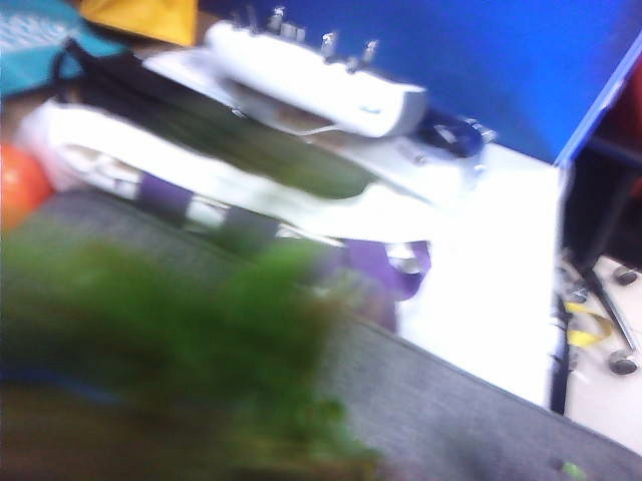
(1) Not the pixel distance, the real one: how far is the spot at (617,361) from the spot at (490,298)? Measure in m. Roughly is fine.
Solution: That's roughly 1.52 m.
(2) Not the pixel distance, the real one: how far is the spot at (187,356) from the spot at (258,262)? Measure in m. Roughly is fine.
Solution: That's roughly 0.07 m.
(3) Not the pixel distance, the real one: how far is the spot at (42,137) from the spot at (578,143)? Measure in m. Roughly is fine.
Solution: That's roughly 0.53 m.
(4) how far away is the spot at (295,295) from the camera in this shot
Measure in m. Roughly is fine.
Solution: Maybe 0.28 m.
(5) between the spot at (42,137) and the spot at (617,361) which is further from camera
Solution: The spot at (617,361) is the farther one.
